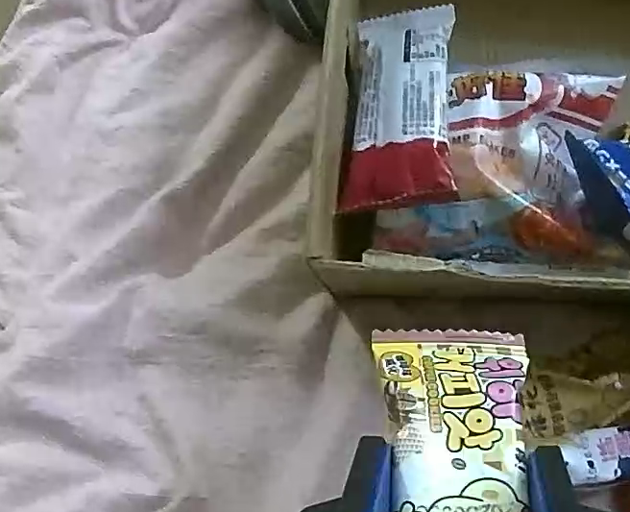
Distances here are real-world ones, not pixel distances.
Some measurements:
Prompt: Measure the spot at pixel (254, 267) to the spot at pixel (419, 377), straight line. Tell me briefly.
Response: Close to 144 mm.

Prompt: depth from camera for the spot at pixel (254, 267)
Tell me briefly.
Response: Estimated at 258 mm.

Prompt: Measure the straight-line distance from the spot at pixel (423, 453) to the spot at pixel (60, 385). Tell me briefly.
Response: Looks like 176 mm.

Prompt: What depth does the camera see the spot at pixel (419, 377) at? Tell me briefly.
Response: 124 mm, roughly.

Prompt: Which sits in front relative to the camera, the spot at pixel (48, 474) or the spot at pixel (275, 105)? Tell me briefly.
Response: Closer: the spot at pixel (48, 474)

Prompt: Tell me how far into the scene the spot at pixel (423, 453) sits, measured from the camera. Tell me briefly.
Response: Looks like 111 mm.

